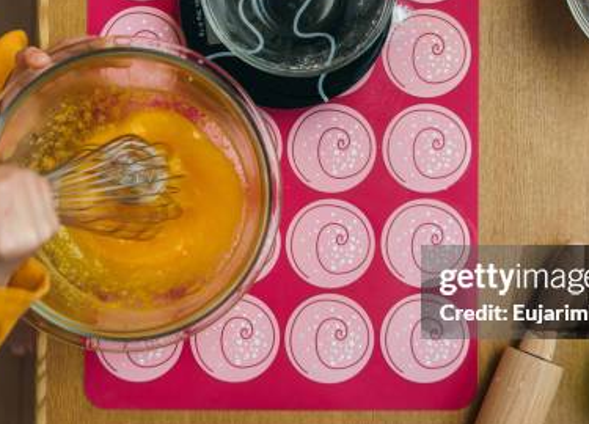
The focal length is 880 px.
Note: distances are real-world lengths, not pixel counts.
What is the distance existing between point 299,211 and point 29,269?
195 millimetres

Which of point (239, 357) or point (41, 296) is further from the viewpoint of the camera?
point (239, 357)

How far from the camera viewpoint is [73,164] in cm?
52

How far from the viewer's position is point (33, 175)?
44cm

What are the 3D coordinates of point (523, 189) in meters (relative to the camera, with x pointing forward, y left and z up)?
(0.63, -0.17, 0.02)

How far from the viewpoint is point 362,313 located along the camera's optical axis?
64 centimetres

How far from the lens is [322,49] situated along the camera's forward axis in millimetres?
576

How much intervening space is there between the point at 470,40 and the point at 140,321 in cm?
30

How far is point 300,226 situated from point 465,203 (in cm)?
12

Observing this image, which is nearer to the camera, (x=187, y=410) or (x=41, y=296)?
(x=41, y=296)

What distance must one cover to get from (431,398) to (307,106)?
0.23m

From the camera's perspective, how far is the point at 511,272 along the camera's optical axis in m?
0.63

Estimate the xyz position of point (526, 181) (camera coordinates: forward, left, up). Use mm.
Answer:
(632, -168, 22)

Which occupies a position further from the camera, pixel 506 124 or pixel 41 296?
pixel 506 124

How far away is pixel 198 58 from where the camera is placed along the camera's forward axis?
56 centimetres

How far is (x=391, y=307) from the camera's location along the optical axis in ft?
2.09

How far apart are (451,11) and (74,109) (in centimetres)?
27

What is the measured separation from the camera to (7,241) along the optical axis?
437mm

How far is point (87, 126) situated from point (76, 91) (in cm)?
2

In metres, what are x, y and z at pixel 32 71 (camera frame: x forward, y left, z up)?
(0.53, 0.15, 0.08)

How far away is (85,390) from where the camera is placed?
647mm
